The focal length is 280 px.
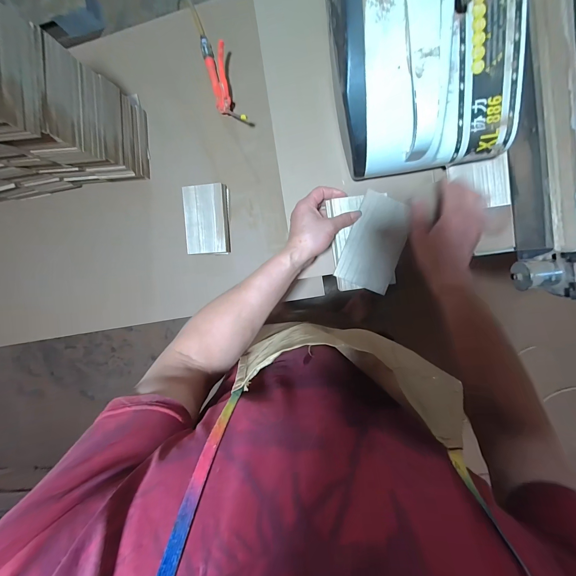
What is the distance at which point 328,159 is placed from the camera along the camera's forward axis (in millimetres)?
522

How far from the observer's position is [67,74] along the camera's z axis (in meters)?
0.485

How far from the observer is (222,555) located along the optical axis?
13.4cm

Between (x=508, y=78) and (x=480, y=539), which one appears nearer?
(x=480, y=539)

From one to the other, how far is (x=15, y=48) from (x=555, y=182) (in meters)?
0.811

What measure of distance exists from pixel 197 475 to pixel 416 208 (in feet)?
1.454

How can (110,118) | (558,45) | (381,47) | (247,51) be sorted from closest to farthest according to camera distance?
(381,47), (558,45), (110,118), (247,51)

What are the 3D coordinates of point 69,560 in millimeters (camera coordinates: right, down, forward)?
(-103, 128, 131)

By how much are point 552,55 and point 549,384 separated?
161.9 cm

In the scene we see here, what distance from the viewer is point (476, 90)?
0.388m

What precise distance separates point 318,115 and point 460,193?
28.8cm

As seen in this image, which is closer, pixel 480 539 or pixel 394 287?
pixel 480 539

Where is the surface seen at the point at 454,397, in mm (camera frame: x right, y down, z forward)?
(164, 107, 273)

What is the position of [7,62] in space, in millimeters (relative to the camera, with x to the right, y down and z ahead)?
(-399, -321, 395)

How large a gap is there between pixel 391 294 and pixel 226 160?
900 millimetres

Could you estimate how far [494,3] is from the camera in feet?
1.190

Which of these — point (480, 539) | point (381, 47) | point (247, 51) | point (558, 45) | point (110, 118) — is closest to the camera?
point (480, 539)

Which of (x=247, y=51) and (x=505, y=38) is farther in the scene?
(x=247, y=51)

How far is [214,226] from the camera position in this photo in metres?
0.662

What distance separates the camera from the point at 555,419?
1.386 m

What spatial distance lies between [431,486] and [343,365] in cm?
14.6

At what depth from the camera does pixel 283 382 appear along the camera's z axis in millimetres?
283

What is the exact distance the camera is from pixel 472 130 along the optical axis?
1.320 feet
